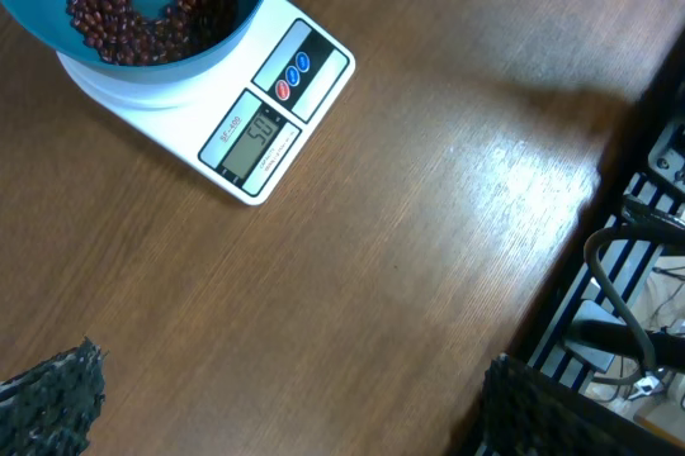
Q1. What left/right and up/down correction puts the bowl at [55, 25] dead ahead of the jaws?
A1. left: 156 mm, up: 74 mm

Q2. What left/right and up/down correction puts the scale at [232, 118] dead ahead of the jaws?
A2. left: 52 mm, up: 9 mm

Q3. Tell me whether the display sits left of the fingers.
A3. yes

